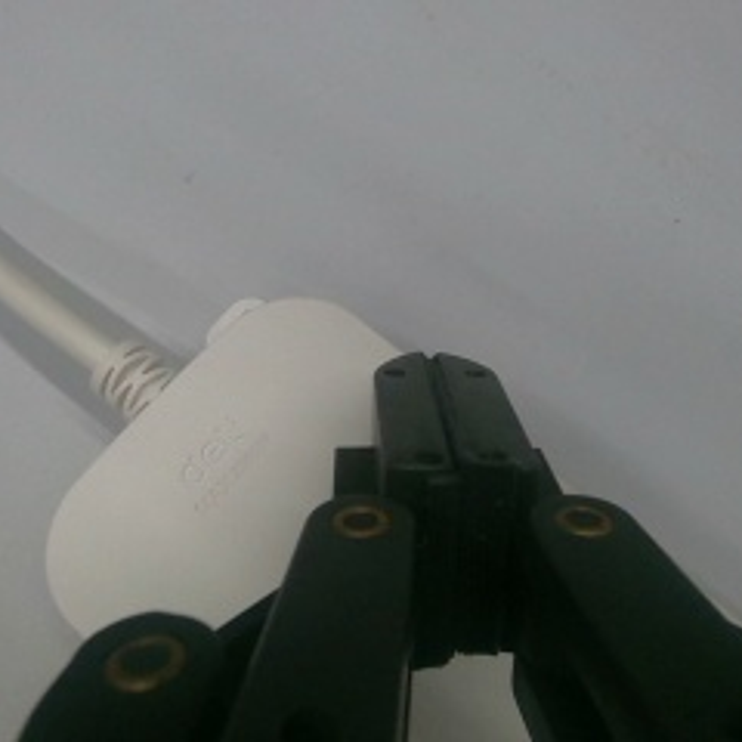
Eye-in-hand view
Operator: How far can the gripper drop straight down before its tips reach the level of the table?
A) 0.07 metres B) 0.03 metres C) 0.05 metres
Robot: B)
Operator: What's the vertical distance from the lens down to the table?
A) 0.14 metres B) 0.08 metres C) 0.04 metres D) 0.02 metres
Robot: A)
